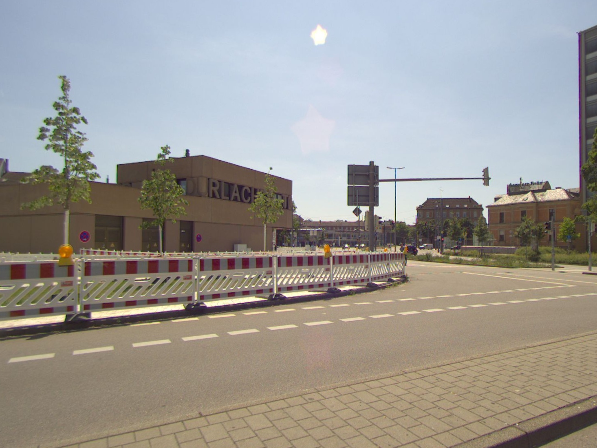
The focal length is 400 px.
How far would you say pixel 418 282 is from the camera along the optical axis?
46.5 ft

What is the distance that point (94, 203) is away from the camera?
2263cm

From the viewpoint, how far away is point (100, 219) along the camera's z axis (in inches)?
918

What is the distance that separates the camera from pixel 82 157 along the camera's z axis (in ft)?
37.8

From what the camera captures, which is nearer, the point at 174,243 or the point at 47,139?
the point at 47,139

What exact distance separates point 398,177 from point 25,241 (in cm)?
2144

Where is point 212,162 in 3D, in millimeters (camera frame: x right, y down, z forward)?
(-6362, -4406, 30926)

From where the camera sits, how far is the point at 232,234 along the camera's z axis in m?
32.8

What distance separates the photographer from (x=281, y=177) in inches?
1556

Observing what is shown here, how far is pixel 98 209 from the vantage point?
22825 millimetres

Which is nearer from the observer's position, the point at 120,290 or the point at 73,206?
the point at 120,290

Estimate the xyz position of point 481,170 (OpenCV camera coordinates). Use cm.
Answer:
(1197, -334, 2532)

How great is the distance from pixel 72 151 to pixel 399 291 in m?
10.1

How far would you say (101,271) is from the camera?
7967 mm

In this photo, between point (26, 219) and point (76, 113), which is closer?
point (76, 113)

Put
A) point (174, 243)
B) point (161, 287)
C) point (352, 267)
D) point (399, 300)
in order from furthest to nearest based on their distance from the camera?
point (174, 243), point (352, 267), point (161, 287), point (399, 300)

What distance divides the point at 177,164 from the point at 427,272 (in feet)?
66.8

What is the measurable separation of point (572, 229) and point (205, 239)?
55.0m

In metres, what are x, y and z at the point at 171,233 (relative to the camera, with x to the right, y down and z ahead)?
(-8.29, 0.63, 27.28)

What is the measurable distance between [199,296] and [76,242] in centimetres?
1567

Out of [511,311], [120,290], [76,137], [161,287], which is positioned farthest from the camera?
[161,287]

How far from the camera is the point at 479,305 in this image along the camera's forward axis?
28.4 ft

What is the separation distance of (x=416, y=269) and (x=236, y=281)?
33.9ft
